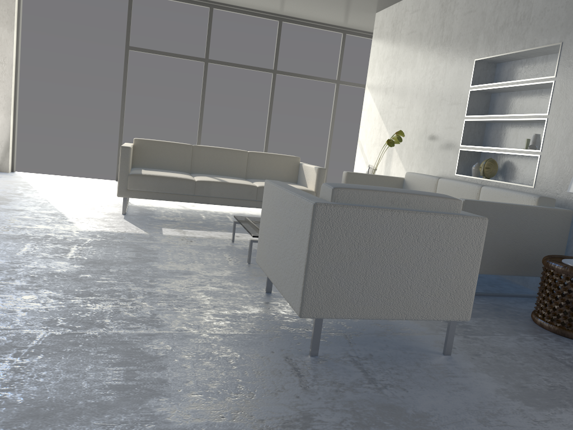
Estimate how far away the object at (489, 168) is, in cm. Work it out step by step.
Edge pixels: (489, 158), (489, 178)
True span: about 17.2 cm
Span in pixels = 178 - 158 = 20 px
Focal length: about 500 px
Depth = focal length * true span / span in pixels = 500 * 17.2 / 20 = 430.0 cm
